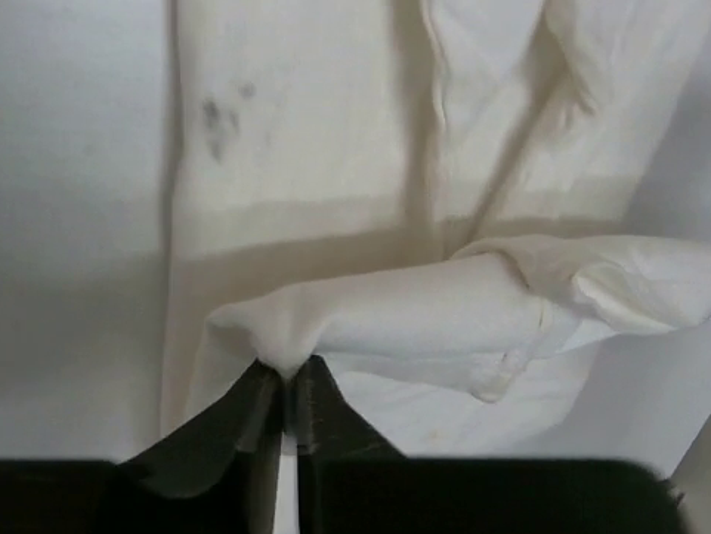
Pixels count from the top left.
Tell me the distance from the viewpoint to point (269, 59). (Unit: centimetres) Round it. Leave out the unit.

16

How far off is point (504, 191) from whoever took this picture? (Unit: centimetres) Round it. Leave out the unit.

24

Based on this photo, what's the distance between point (504, 191) and point (411, 201)? (Unit: centimetres) Round it. Leave out the unit.

5

